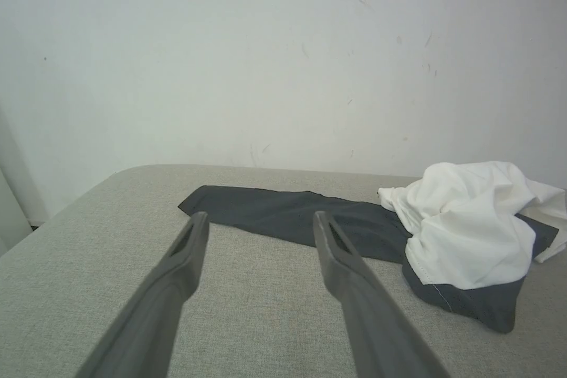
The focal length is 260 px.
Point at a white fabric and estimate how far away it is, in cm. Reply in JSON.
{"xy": [469, 248], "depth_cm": 23.5}
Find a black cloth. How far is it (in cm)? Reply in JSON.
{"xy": [270, 213], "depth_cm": 35.8}
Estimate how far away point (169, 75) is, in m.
0.623
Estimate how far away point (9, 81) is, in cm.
66.0
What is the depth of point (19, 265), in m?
0.297
